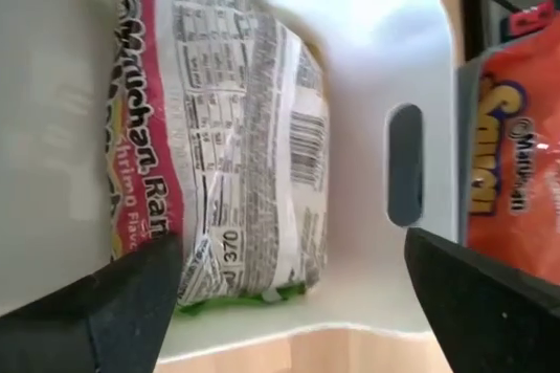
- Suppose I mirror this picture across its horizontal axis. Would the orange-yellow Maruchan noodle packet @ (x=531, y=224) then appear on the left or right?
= right
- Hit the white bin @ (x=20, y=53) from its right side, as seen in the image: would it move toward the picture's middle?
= no
